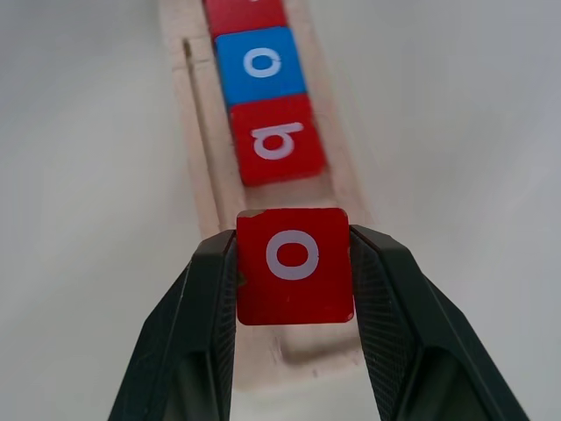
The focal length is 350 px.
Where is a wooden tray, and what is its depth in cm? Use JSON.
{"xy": [275, 355], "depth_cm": 10.9}
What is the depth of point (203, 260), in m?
0.075
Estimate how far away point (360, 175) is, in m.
0.134
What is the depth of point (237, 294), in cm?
9.3
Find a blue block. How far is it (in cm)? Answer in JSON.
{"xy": [258, 60], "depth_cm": 12.6}
